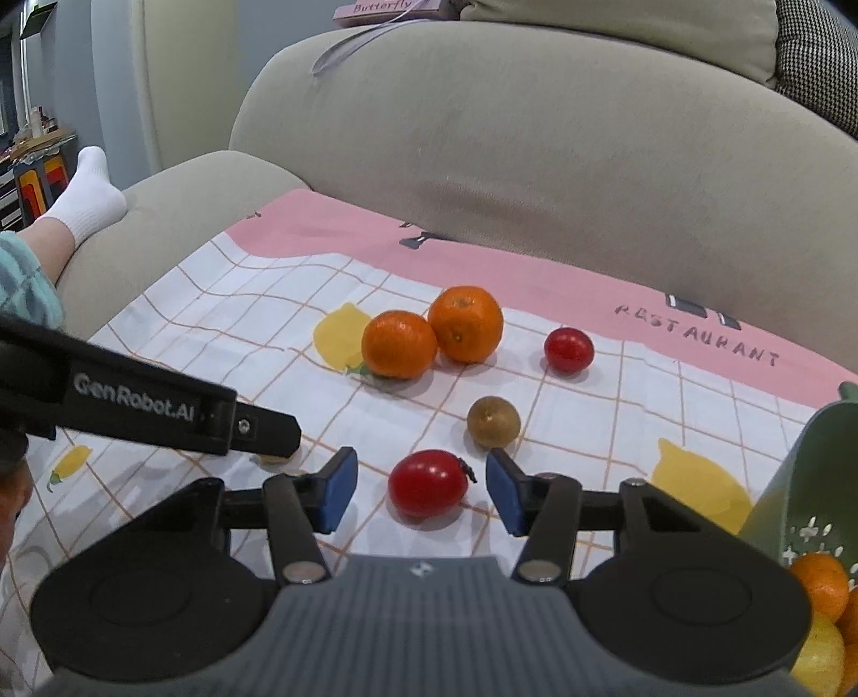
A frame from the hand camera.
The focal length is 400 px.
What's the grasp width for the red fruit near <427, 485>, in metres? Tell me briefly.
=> roughly 0.035 m
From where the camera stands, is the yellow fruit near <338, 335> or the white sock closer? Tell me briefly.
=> That's the yellow fruit.
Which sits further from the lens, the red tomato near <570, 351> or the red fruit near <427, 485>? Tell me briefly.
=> That's the red tomato.
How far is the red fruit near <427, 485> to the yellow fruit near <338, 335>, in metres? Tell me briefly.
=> Around 0.141 m.
